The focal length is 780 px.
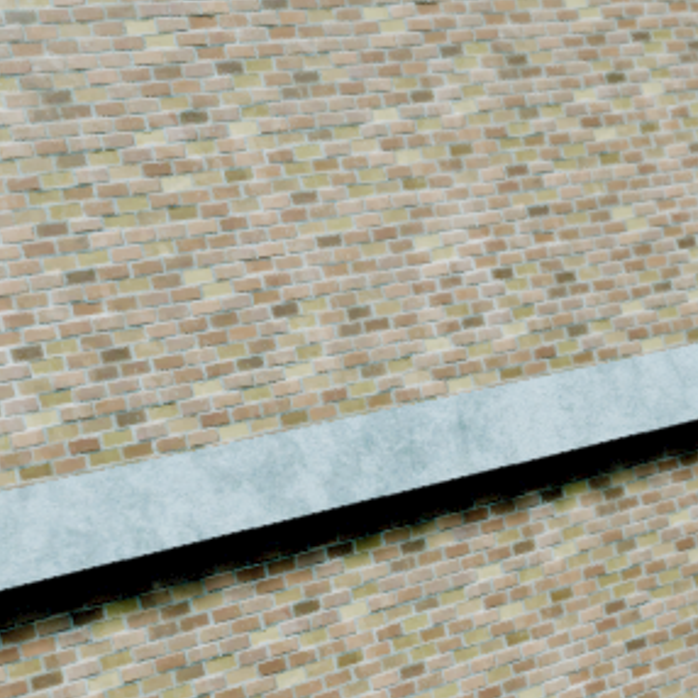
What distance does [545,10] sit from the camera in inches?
177

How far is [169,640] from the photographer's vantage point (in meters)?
3.26

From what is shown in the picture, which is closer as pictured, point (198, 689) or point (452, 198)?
point (198, 689)

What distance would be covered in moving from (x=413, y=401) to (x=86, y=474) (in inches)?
61.5

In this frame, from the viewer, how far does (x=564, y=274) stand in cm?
421

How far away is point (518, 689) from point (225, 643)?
1.49 metres

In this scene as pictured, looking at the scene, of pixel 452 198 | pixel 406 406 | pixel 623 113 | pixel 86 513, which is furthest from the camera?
pixel 623 113

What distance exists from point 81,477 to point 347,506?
1204mm

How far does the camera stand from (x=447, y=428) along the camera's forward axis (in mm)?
3729

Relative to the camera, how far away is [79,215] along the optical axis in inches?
140

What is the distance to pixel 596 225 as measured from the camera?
4.32 m

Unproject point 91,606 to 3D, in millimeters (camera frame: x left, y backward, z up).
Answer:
(1107, -3197, -1117)

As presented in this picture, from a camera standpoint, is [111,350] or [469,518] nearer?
[111,350]

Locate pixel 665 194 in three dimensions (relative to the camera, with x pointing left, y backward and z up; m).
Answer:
(-1.72, -4.49, 0.80)

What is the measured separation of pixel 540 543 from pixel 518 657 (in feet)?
1.91

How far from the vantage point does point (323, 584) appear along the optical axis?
3.50 metres

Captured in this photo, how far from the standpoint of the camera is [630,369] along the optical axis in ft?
13.4

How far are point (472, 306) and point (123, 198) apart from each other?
1.73 m

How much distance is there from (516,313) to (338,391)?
1043mm

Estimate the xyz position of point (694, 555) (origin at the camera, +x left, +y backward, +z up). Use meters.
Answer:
(-1.86, -4.10, -1.13)

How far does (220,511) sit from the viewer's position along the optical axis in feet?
11.0

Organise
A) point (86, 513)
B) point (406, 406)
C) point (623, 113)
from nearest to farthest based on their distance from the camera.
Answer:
1. point (86, 513)
2. point (406, 406)
3. point (623, 113)

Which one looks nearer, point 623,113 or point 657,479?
point 657,479
